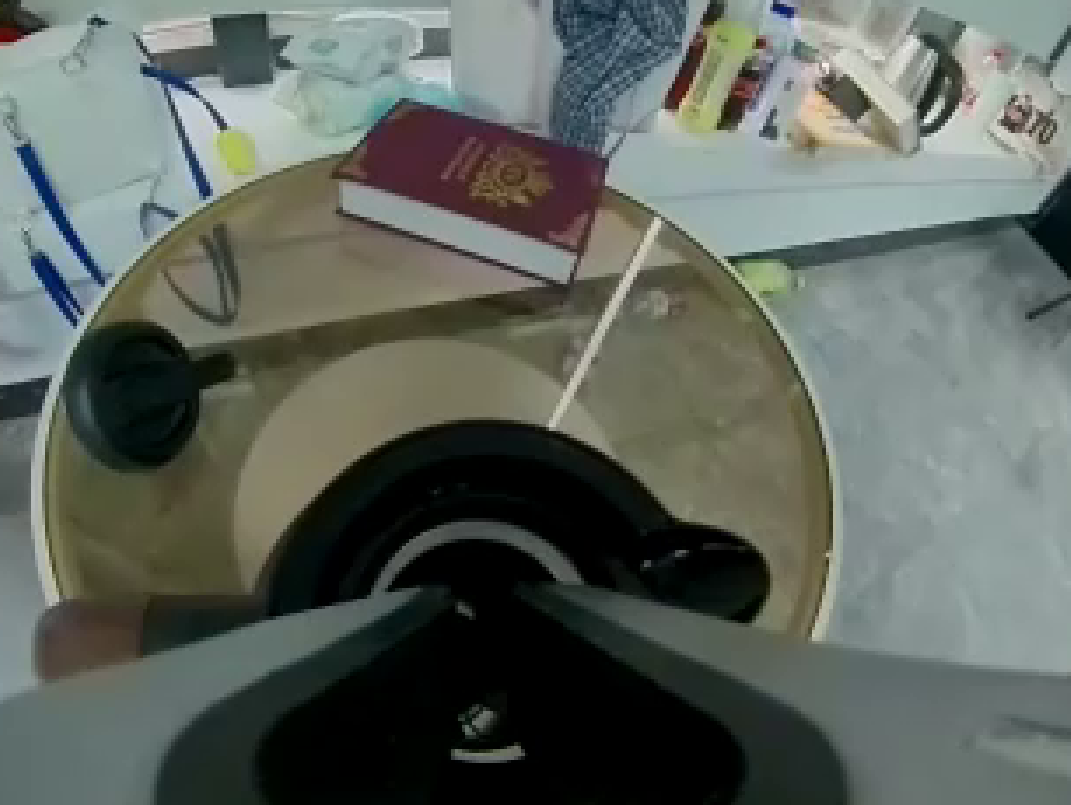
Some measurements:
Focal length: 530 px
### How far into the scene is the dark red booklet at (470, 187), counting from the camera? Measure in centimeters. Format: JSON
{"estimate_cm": 45.6}

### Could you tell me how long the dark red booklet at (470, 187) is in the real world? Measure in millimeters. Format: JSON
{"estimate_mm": 222}

